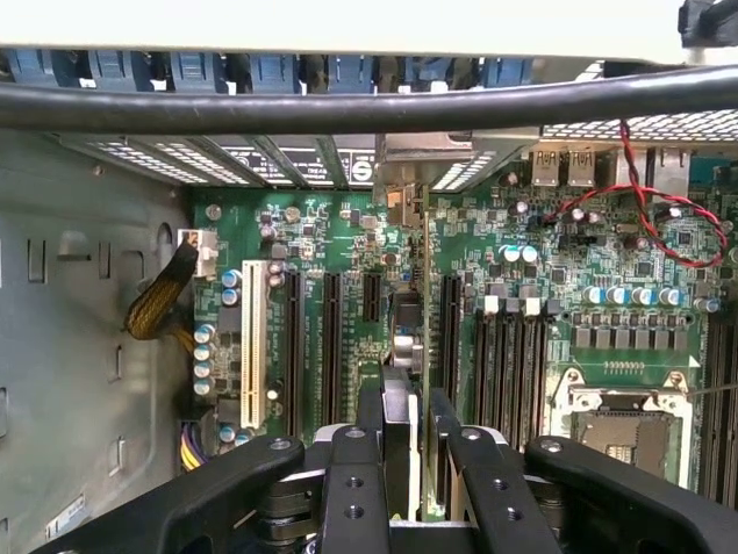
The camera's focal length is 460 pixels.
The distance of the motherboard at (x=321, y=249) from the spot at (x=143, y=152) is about 0.106 m.
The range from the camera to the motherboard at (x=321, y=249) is 0.244 m.
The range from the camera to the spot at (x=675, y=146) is 0.208 m.
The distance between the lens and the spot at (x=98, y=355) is 0.175 m.
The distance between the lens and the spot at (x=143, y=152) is 0.156 m.
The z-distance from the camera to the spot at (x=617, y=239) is 0.241 m.
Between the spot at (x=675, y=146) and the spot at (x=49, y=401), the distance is 0.272 m.
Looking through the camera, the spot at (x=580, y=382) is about 0.244 m away.
